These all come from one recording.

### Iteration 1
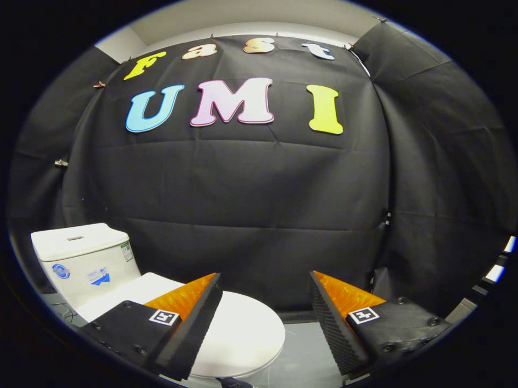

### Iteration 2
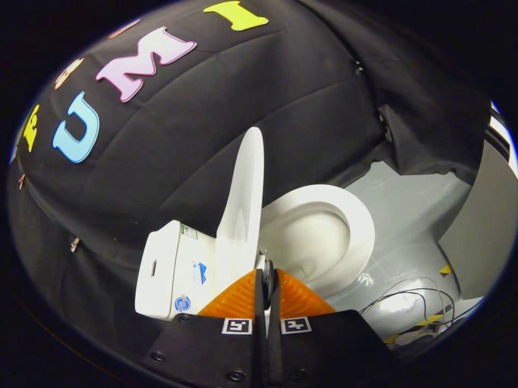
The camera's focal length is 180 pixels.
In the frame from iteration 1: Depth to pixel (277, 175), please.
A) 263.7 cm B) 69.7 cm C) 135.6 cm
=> B) 69.7 cm
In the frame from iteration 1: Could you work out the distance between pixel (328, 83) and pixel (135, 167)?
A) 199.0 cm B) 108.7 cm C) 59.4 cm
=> B) 108.7 cm
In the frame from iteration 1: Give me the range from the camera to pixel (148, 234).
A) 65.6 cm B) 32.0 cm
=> A) 65.6 cm
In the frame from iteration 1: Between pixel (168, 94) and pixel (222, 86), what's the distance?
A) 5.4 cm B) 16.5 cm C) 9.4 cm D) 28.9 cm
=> D) 28.9 cm
